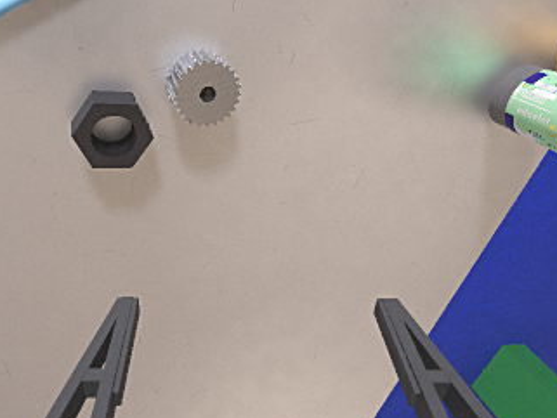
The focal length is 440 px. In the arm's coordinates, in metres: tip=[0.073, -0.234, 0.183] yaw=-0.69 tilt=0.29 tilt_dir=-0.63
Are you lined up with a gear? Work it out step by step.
Gear: pixel (195, 80)
Going straight down, the gripper lands at: (154, 93)
Error right in the image ≈ 0.019 m
Error up in the image ≈ 0.013 m
Image right, in the arm's axes = (cos(yaw), sin(yaw)) = (cos(-0.69), sin(-0.69)) = (0.771, -0.637)
Image up, in the arm's axes = (-sin(yaw), cos(yaw)) = (0.637, 0.771)
Move = error right · image right + error up · image up = 0.019 · (0.771, -0.637) + 0.013 · (0.637, 0.771) = (0.023, -0.002) m
Goal = tip + move = (0.073, -0.234) + (0.023, -0.002) = (0.096, -0.236) m
Length of the move = √(0.023² + (-0.002)²) = 0.023 m
Lined up (within 0.02 m)? 0.023 ≥ 0.02, so no
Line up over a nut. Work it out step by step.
Nut: pixel (118, 148)
Going straight down, the gripper lands at: (154, 93)
Error right in the image ≈ -0.025 m
Error up in the image ≈ -0.027 m
Image right, in the arm's axes = (cos(yaw), sin(yaw)) = (cos(-0.69), sin(-0.69)) = (0.771, -0.637)
Image up, in the arm's axes = (-sin(yaw), cos(yaw)) = (0.637, 0.771)
Move = error right · image right + error up · image up = -0.025 · (0.771, -0.637) + (-0.027) · (0.637, 0.771) = (-0.036, -0.005) m
Goal = tip + move = (0.073, -0.234) + (-0.036, -0.005) = (0.037, -0.239) m
Length of the move = √((-0.036)² + (-0.005)²) = 0.036 m
Already lined up (within 0.02 m)? 0.036 ≥ 0.02, so no
